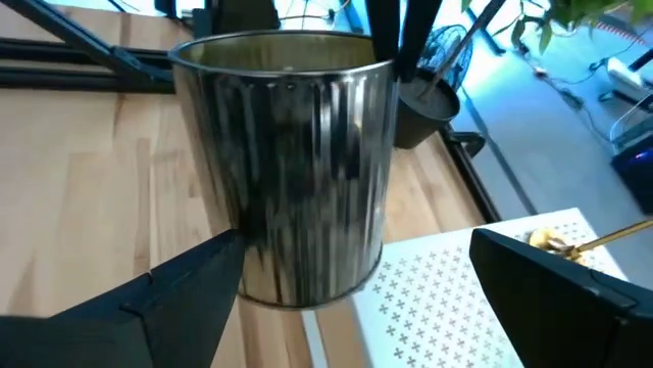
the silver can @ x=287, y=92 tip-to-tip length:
4.3 inches
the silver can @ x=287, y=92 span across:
2.6 inches
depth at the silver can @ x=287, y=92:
3.3 inches
